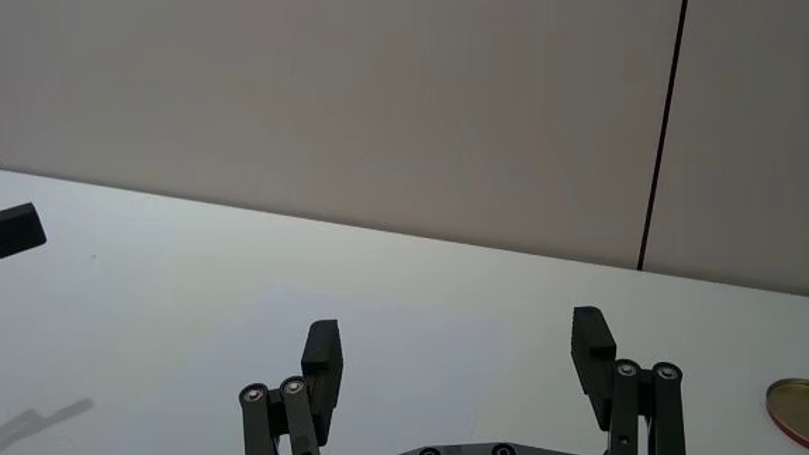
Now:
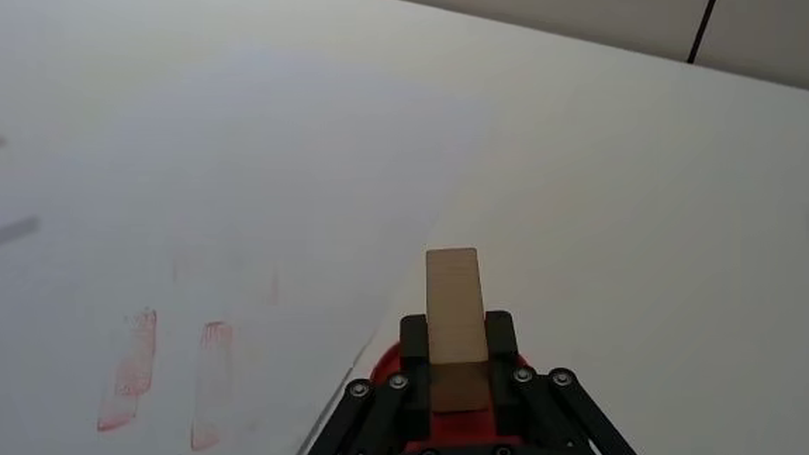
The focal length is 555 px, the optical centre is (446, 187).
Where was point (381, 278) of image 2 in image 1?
out of view
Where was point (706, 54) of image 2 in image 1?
[652, 261]
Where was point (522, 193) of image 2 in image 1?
[529, 405]
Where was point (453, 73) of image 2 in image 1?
[451, 299]
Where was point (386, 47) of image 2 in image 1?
[391, 279]
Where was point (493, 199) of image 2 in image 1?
[506, 413]
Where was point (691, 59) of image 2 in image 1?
[640, 266]
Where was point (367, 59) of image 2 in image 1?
[378, 293]
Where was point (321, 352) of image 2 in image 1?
out of view
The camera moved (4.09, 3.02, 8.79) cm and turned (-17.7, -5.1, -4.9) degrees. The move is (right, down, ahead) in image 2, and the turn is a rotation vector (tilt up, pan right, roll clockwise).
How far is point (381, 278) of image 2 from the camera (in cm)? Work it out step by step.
Same point in image 1: out of view, so can't triangulate
Depth ≈ 26.3 cm
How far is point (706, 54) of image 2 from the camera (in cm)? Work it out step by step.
Same point in image 1: (652, 261)
Lens distortion: small
With the camera's turn undone = (652, 261) rotated by (17.7, 5.1, 4.9) degrees = (711, 108)
Shift in y = 108 - 54 = 54 px
Pixels from centre = 108 - 187 = -79 px
Depth = (focal length * move down - pixels from centre * move ahead) / shift = (555 * 3.02 - (-79) * 8.79) / 54 = (1676.1 - (-694.41)) / 54 = 2370.51 / 54 = 43.9 cm
